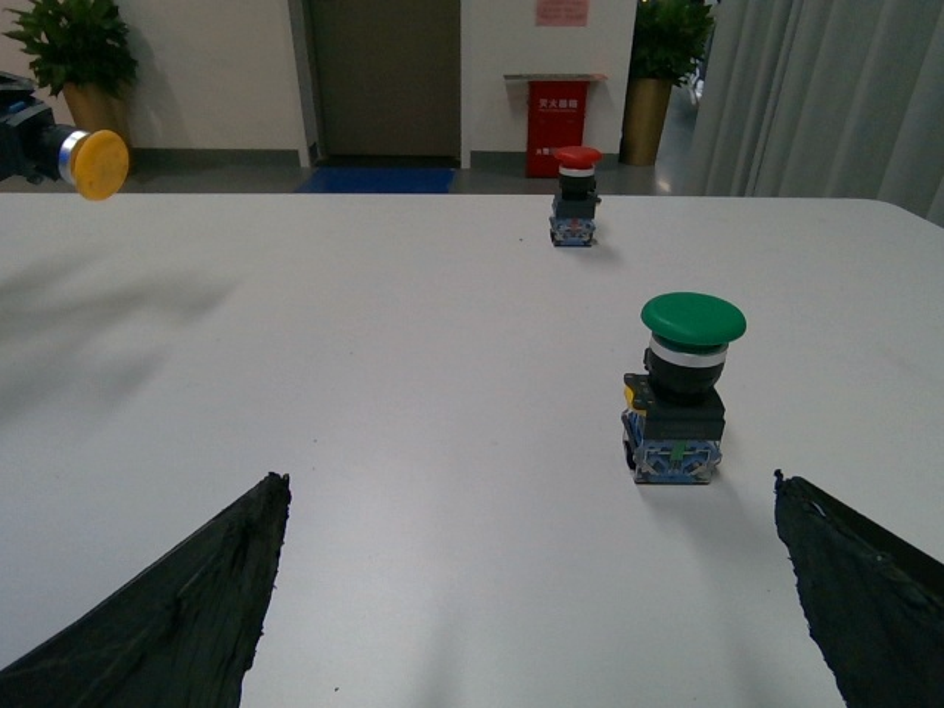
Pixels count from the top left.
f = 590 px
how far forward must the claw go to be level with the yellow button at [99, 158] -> Still 27.5 cm.
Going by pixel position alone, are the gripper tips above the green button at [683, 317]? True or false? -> False.
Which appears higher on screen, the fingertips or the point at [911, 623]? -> The fingertips are higher in the picture.
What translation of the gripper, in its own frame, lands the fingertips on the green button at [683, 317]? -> Move the gripper 6.9 cm right, 2.4 cm down and 11.9 cm forward.
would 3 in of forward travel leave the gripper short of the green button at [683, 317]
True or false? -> True
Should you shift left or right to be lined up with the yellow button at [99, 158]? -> Hmm, left.
